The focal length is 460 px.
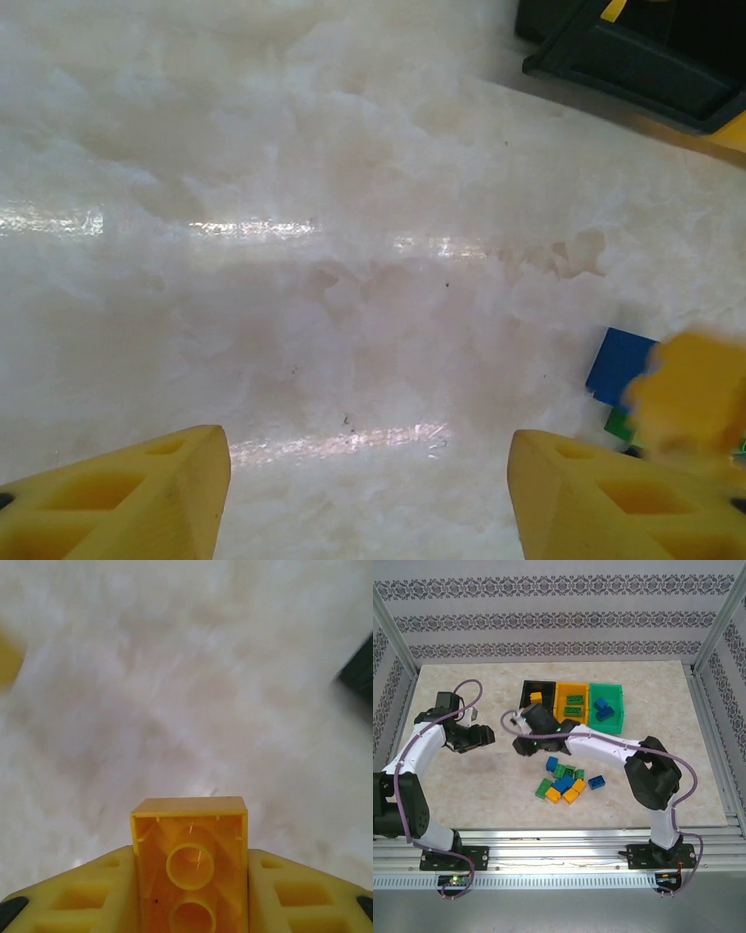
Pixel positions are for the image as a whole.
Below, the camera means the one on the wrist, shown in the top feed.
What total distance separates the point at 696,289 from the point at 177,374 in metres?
0.32

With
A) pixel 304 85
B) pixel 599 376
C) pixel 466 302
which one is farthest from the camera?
pixel 599 376

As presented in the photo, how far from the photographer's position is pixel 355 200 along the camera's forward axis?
196 millimetres

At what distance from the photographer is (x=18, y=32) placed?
0.467 feet

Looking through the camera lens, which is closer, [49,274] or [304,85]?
[49,274]

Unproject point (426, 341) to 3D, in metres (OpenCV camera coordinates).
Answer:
(0.029, 0.028, 0.222)

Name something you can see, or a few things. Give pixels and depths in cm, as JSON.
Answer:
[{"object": "black bin", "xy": [629, 64], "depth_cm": 19.2}]

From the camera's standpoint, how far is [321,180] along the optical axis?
0.19 meters

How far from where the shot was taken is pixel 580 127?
9.36 inches

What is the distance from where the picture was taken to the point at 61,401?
6.46 inches

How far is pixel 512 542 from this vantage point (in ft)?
0.89

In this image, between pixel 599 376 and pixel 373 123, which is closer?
pixel 373 123

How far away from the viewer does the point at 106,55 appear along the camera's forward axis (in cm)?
15.2

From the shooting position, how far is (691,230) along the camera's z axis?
28.8 centimetres

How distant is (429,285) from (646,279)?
6.08 inches

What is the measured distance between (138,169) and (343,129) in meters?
0.08

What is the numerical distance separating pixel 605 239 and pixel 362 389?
0.16 metres

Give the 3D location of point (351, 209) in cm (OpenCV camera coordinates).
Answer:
(-0.6, -3.2, 19.6)
